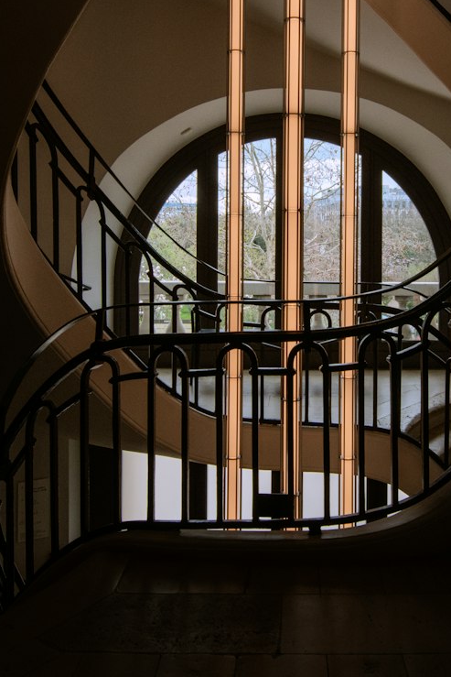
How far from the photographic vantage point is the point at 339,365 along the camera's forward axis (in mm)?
3988

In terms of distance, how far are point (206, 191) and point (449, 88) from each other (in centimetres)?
403

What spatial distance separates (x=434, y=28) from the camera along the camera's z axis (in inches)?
215

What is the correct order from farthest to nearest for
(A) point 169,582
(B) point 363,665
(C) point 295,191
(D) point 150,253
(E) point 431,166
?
(E) point 431,166 → (D) point 150,253 → (C) point 295,191 → (A) point 169,582 → (B) point 363,665

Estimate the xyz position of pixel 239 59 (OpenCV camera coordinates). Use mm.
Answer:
(70, -1500, 4237)

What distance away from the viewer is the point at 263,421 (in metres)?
6.10

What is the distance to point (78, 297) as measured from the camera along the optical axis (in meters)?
5.00

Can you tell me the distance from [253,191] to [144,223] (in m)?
1.25

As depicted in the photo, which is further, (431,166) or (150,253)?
(431,166)

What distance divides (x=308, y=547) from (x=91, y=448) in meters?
5.70

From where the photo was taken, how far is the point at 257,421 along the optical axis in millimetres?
3616

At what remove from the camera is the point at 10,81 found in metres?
3.08

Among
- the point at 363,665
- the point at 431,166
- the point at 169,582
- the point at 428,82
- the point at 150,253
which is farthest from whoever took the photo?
the point at 431,166

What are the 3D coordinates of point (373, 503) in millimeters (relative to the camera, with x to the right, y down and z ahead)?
(1486, 1611, 8307)

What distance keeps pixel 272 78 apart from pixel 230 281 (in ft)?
12.5

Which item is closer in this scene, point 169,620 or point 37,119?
point 169,620

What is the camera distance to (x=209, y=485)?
9660 millimetres

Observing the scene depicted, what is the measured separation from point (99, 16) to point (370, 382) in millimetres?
4490

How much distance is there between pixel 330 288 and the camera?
8826mm

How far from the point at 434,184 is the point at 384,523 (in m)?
6.33

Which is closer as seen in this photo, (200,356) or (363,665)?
(363,665)

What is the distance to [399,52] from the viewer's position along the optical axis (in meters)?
6.43

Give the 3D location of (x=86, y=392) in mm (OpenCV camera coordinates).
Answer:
(-551, 204, 3378)
